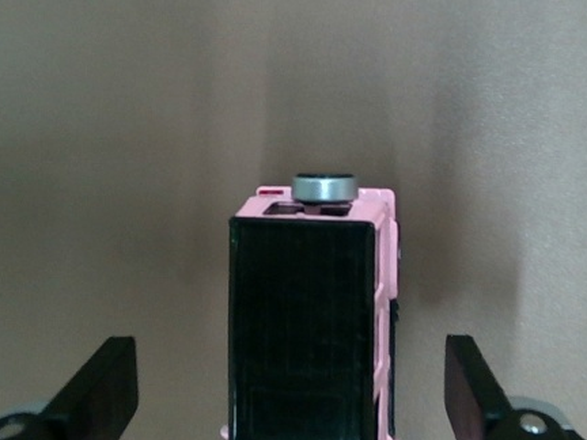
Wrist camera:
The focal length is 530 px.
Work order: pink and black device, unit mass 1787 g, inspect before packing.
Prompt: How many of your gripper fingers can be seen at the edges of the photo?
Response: Two gripper fingers can be seen.

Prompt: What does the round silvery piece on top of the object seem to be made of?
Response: Metal or metallic plastic

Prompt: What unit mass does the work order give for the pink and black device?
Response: 1787 g

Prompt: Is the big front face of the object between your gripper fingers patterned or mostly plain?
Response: Mostly plain

